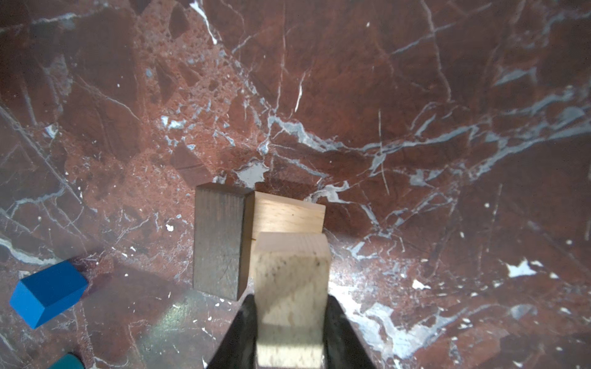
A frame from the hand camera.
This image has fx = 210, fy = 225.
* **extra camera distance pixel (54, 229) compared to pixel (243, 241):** 73 millimeters
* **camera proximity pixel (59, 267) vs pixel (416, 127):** pixel (416, 127)
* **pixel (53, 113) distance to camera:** 164 millimeters
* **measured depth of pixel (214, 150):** 139 millimeters
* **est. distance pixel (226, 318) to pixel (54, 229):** 174 millimeters
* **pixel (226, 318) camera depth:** 160 millimeters
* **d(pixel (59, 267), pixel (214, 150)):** 179 millimeters
